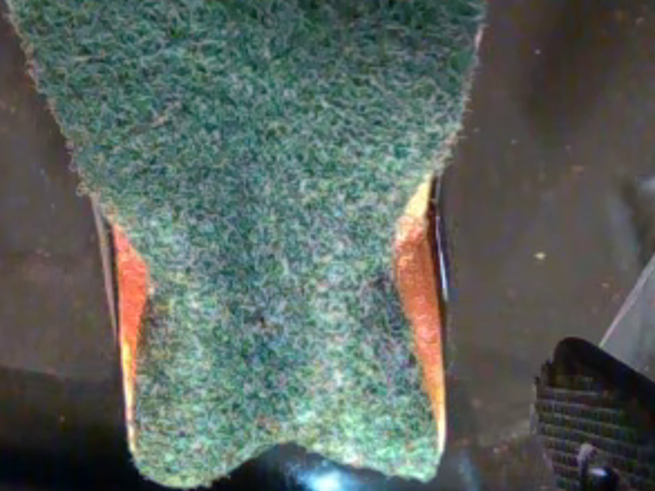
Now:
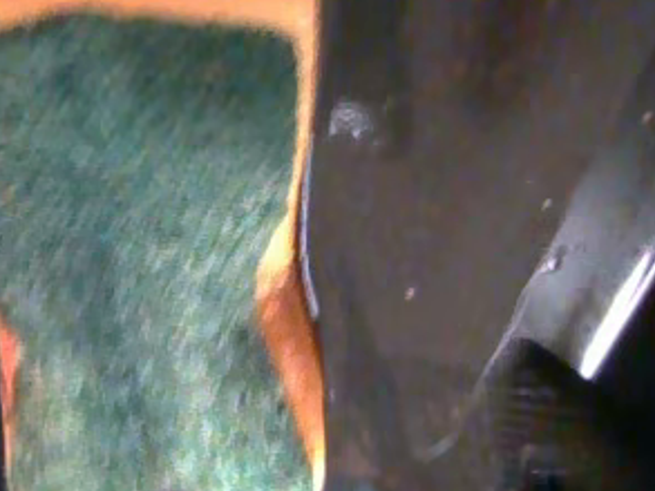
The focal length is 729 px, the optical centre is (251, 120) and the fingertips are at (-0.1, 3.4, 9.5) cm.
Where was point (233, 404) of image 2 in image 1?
[366, 352]
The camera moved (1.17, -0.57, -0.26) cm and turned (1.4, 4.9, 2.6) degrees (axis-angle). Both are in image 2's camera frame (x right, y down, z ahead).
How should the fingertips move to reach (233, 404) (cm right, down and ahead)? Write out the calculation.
Match in image 1: (366, 352)
Lens distortion: small
Without the rotation = (366, 352) rotated by (-1.4, -4.9, -2.6) degrees = (314, 365)
Disparity in x = 314 - 233 = 81 px
Pixels from centre = 314 - 251 = 63 px
Depth = (focal length * move right - pixels from centre * move ahead) / disparity = (729 * 1.17 - 63 * (-0.26)) / 81 = (852.93 - (-16.38)) / 81 = 869.31 / 81 = 10.7 cm
Right of the camera = (x - centre x) * depth / focal length = (233 - 251) * 10.7 / 729 = -0.3 cm
Down from the camera = (y - centre y) * depth / focal length = (404 - 120) * 10.7 / 729 = 4.2 cm
Offset = (right, down, depth) - fingertips = (-0.3, 4.2, 10.7) - (-0.1, 3.4, 9.5) = (-0.2, 0.8, 1.2) cm
Between the fingers? maybe
